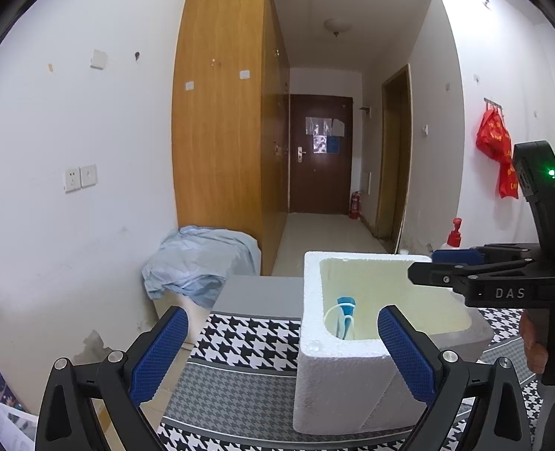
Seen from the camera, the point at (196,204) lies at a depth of 144.1 centimeters.
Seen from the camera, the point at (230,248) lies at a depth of 126.0 centimeters.
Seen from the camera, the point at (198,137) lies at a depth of 129.9 centimeters.
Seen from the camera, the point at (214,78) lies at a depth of 117.1 centimeters.
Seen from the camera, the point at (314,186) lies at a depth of 382.2 centimeters.
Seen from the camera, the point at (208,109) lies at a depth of 123.8 centimeters.
